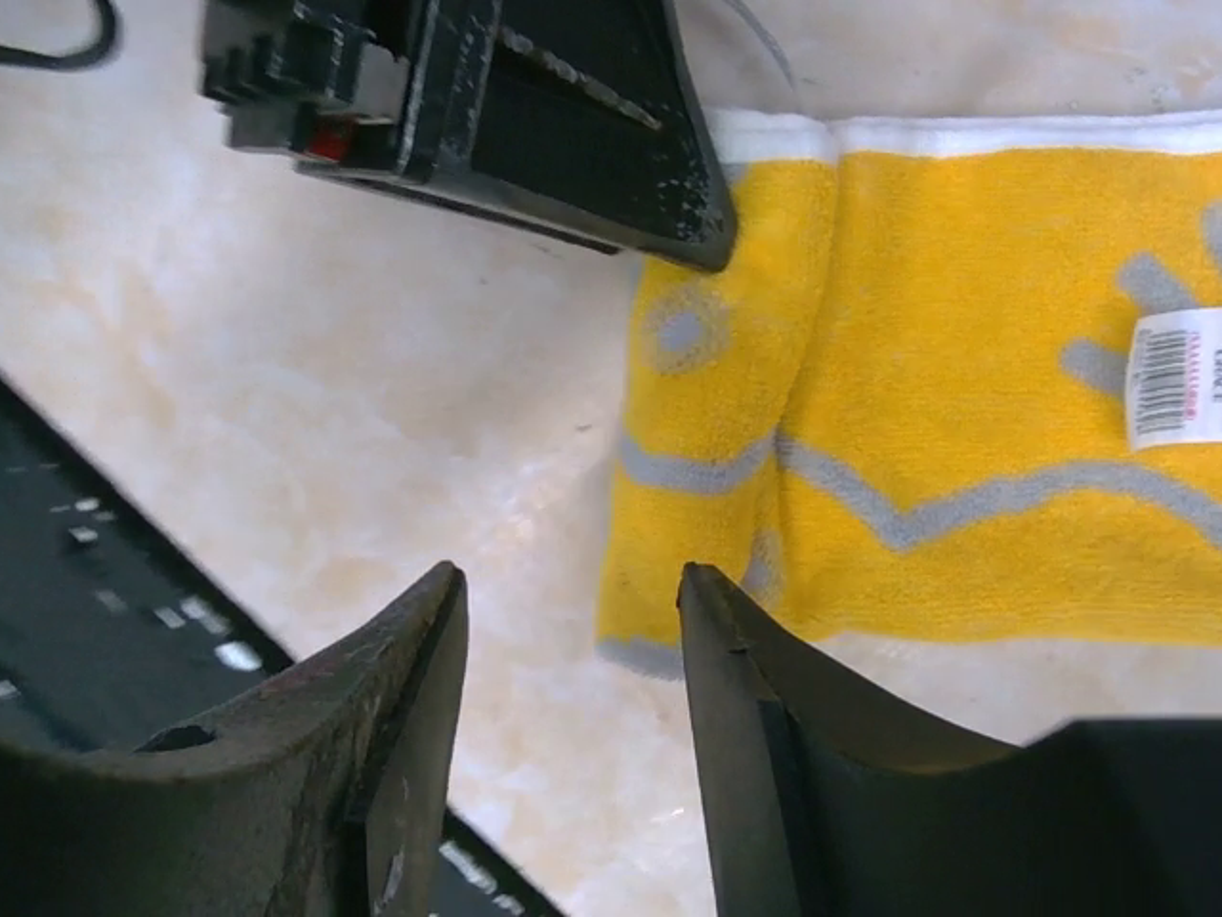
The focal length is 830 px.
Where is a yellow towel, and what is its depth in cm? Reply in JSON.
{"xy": [883, 459], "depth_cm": 19.8}
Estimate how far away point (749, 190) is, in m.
0.186
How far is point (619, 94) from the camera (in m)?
0.150
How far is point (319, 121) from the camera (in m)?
0.123
